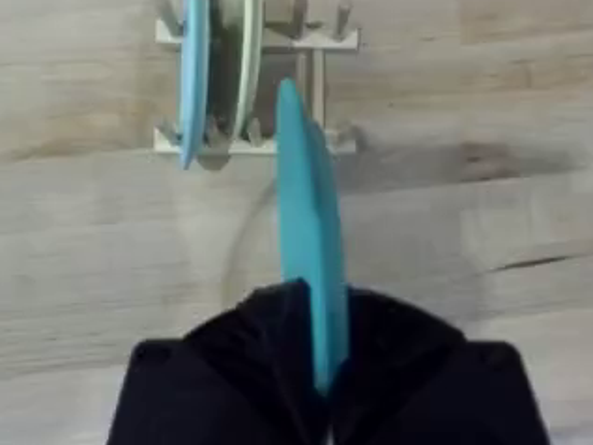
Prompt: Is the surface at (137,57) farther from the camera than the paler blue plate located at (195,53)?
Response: Yes.

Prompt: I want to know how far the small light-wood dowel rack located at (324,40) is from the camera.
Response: 434 mm.

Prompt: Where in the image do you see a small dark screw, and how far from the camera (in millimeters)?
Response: I can't spot any small dark screw.

